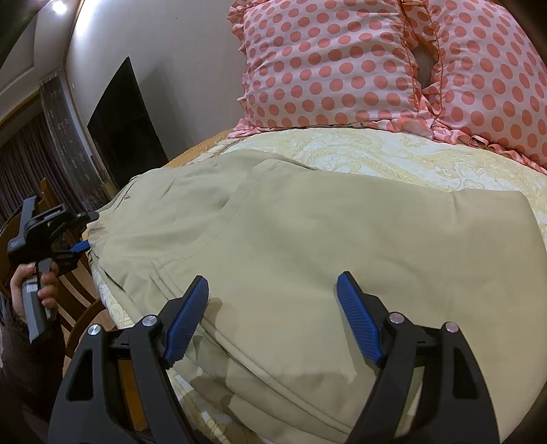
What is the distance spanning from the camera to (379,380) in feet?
0.135

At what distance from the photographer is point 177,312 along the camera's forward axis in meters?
0.076

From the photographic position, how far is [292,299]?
11.9 centimetres

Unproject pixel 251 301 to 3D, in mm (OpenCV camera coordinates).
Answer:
(-14, 49, 123)

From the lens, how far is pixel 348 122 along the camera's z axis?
35.8 cm

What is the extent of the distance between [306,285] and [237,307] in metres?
0.044

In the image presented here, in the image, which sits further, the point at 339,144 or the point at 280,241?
the point at 339,144

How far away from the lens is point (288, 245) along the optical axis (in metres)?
0.150

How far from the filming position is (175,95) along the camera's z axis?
73.6 centimetres

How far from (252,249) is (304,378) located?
0.329 feet

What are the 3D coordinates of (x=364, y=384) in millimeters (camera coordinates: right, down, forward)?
(43, 76, 70)

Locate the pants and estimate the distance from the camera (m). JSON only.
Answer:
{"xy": [325, 246], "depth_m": 0.140}

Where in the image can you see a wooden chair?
[82, 301]

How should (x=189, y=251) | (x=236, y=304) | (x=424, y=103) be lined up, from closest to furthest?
1. (x=236, y=304)
2. (x=189, y=251)
3. (x=424, y=103)

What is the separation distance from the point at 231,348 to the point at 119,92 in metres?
1.002

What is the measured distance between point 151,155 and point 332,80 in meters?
0.791

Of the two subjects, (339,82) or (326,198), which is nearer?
(326,198)

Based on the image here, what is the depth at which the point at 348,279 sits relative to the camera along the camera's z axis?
4.06 inches

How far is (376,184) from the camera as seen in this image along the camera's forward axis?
164 millimetres
